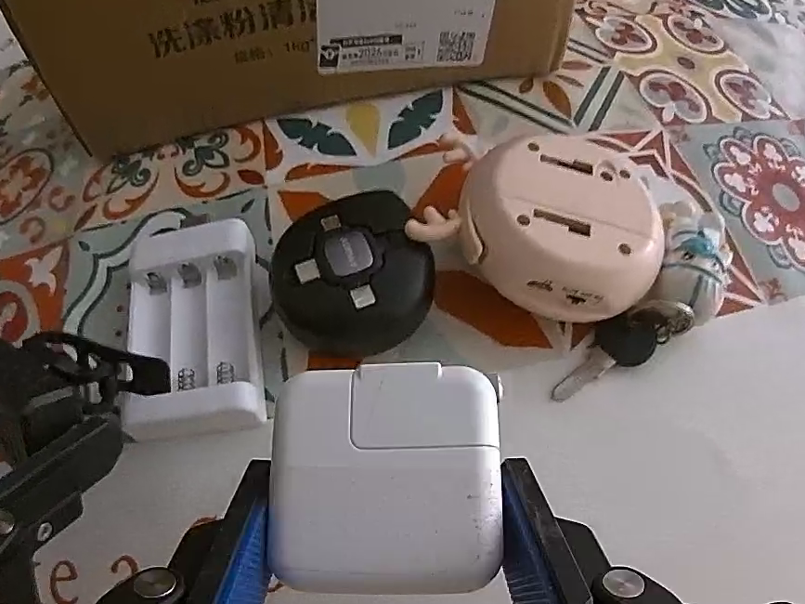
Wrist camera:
> Treated as a south-up map, would the key seen at <612, 356> lie to the north of the white power adapter?
no
> If the photo is revealed on screen with an upward wipe, which of the white battery charger or the round pink toy shows up first?
the white battery charger
> Suppose a tracker confused the two and placed the round black gadget at the key seen at <612, 356>'s location. In the image, is its error toward the left or right?
right
> Making a collage where they overlap and the real depth order is kept, which of the round black gadget or the white power adapter goes behind?
the round black gadget
> If you slide a sheet of paper up over the printed photo from its bottom edge, which of the round black gadget or the white power adapter gets hidden first?
the white power adapter
> If this picture were rotated 180 degrees, would the key seen at <612, 356> end up to the left or right of the white battery charger?
left
